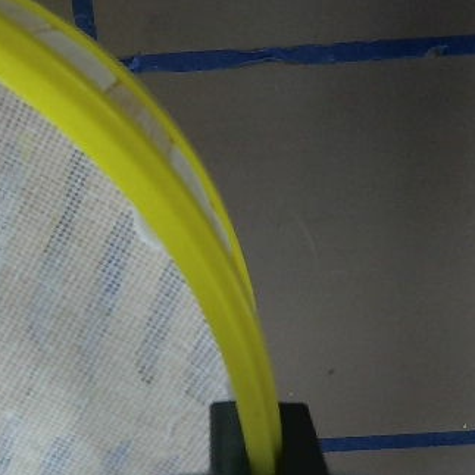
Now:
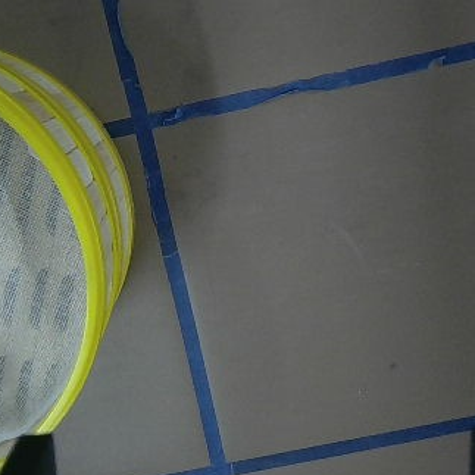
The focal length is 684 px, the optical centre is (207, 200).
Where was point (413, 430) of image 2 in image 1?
[342, 440]
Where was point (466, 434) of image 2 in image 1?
[395, 452]
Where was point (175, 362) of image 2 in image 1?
hidden
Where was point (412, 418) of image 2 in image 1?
[342, 428]
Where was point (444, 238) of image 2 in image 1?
[409, 247]
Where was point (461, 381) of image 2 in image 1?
[400, 397]
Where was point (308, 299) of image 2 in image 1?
hidden
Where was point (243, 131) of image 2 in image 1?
[206, 96]
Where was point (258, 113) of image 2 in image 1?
[225, 78]
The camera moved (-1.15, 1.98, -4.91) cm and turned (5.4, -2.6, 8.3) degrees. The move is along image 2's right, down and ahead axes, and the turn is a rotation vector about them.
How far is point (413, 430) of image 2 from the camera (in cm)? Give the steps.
In image 1: (342, 440)
Lens distortion: small
Without the rotation = (342, 440) rotated by (-5.4, 2.6, -8.3) degrees = (420, 492)
Shift in y = 492 - 430 = 62 px
Pixels from centre = 492 - 200 = 292 px
Depth = (focal length · move down - pixels from centre · move ahead) / shift = (684 · 1.98 - 292 · (-4.91)) / 62 = (1354.32 - (-1433.72)) / 62 = 2788.04 / 62 = 45.0 cm
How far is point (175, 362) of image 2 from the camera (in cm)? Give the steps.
In image 1: hidden, so can't triangulate
Depth by eye ≈ 44.1 cm
